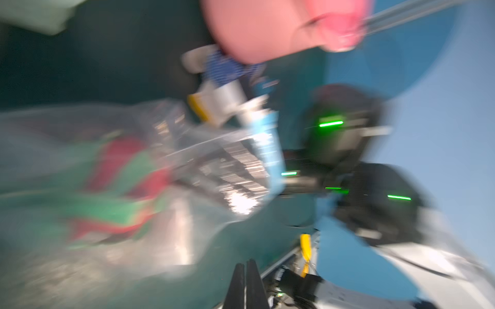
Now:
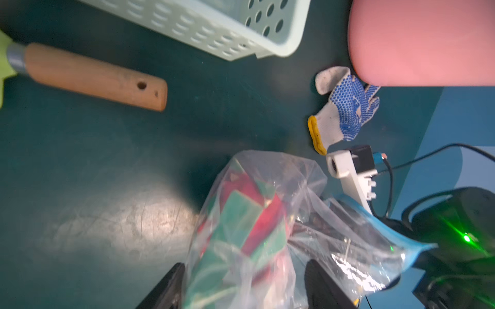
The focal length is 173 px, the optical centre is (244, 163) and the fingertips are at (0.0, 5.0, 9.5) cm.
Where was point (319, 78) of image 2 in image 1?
[188, 58]
